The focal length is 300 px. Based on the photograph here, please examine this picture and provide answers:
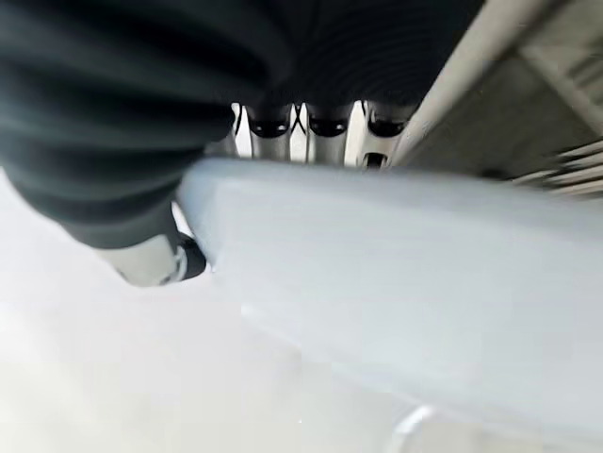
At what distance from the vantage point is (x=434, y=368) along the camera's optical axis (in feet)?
0.305

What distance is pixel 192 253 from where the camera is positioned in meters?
0.114

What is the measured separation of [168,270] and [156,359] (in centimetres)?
39.6

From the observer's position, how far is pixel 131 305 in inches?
17.25

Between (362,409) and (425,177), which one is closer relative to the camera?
(425,177)

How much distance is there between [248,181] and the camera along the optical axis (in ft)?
0.256

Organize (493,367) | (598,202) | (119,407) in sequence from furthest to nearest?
(119,407)
(493,367)
(598,202)

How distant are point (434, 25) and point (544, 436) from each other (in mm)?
123

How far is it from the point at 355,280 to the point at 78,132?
0.073 metres

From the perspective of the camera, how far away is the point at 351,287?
87mm

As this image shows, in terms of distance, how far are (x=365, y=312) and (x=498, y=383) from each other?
43 mm

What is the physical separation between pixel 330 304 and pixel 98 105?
7.7cm

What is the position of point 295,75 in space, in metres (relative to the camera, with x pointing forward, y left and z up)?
(0.069, -0.002, 0.038)

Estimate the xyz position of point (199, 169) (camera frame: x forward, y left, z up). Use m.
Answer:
(0.084, 0.025, 0.020)

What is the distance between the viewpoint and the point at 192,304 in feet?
1.461

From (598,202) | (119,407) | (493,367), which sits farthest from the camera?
(119,407)

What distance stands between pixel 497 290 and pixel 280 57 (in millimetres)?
72

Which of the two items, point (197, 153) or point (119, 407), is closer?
point (197, 153)

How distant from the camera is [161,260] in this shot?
0.337 feet

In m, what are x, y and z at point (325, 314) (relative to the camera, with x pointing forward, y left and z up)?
(0.098, -0.013, -0.024)

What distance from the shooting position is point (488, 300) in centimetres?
7.3

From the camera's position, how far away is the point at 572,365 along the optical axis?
2.94 inches
